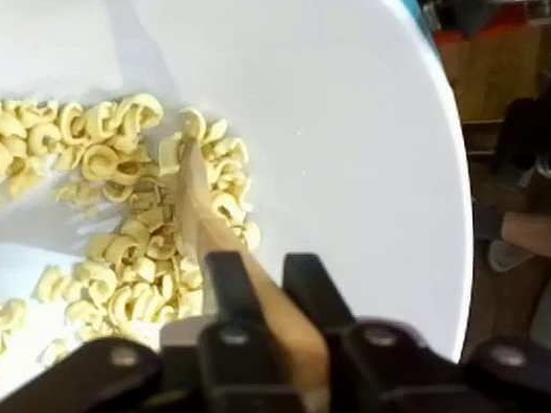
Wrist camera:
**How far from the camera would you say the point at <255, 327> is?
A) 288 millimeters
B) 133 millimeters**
B

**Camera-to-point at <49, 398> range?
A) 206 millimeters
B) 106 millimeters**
B

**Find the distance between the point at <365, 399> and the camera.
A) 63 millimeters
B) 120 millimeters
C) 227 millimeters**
B

